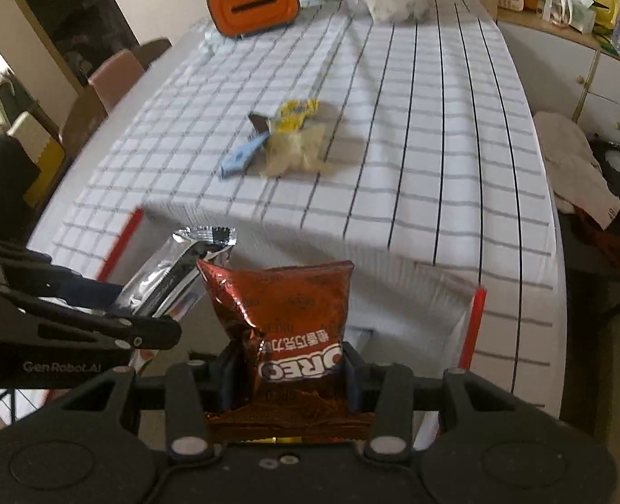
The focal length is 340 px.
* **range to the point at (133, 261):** 10.5 in
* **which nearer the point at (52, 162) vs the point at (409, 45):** The point at (409, 45)
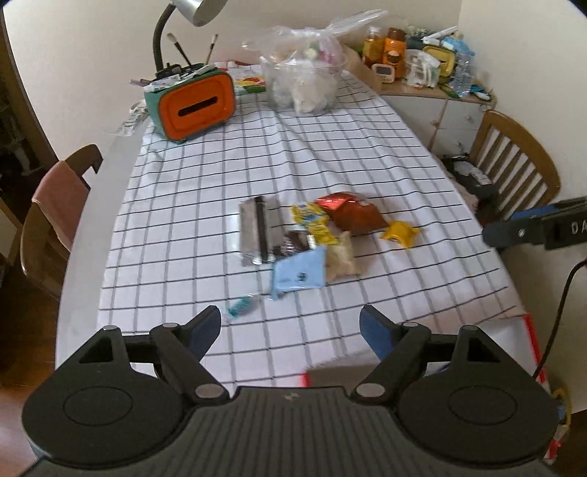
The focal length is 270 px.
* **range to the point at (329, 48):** 20.9 in
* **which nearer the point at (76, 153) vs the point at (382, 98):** The point at (76, 153)
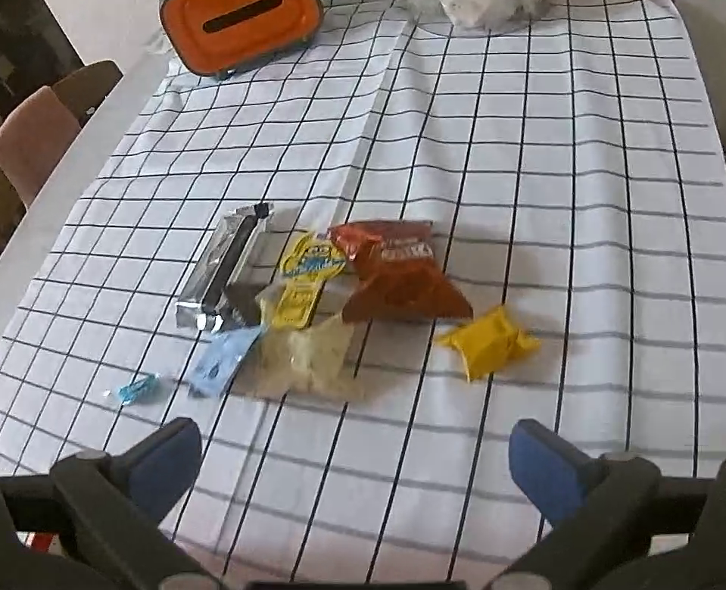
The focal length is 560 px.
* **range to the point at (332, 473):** 13.8 in
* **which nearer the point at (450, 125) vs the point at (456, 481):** The point at (456, 481)
